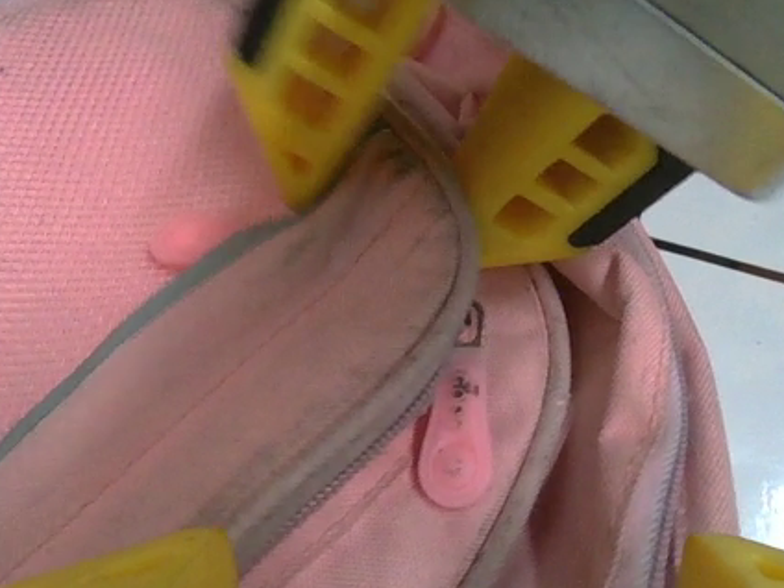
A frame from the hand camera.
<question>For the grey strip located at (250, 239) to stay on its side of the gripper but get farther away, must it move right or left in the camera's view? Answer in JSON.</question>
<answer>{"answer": "left"}</answer>
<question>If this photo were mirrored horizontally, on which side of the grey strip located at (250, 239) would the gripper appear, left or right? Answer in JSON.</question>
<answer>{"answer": "left"}</answer>
